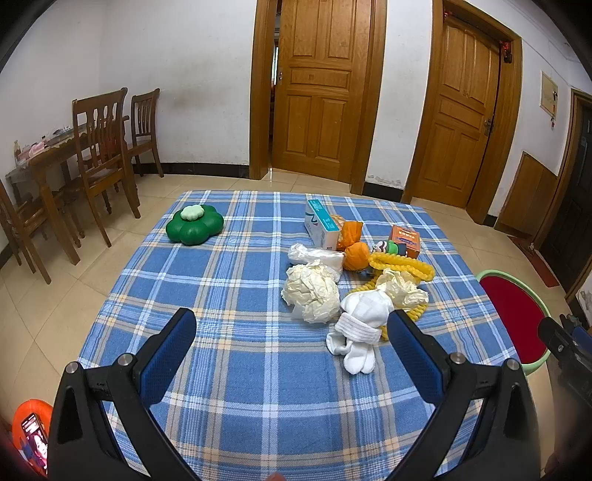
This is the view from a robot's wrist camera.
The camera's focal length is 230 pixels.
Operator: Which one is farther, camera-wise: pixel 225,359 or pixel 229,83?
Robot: Depth comparison of pixel 225,359 and pixel 229,83: the farther is pixel 229,83.
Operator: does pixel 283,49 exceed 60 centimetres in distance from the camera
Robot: yes
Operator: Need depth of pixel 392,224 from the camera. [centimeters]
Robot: From the lens, pixel 392,224 is about 41.4 centimetres away.
